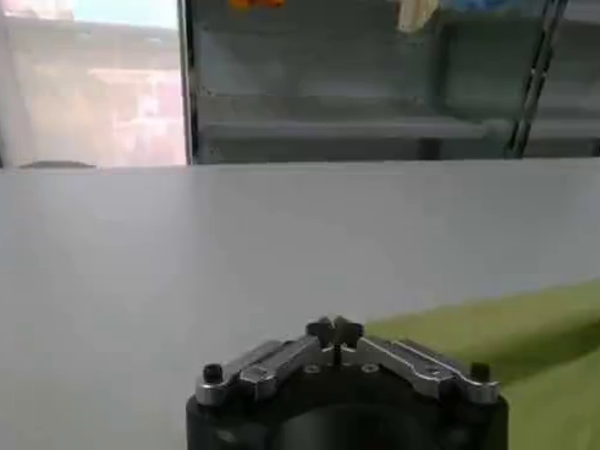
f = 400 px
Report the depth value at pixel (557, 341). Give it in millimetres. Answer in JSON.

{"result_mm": 267}

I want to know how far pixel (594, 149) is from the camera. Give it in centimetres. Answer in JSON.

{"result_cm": 186.7}

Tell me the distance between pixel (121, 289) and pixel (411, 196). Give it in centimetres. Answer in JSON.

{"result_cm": 34.9}

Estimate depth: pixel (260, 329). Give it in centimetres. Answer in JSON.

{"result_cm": 26.2}

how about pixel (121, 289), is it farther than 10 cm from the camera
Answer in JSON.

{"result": true}

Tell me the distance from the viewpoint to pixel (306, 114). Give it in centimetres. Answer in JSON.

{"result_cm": 121.4}

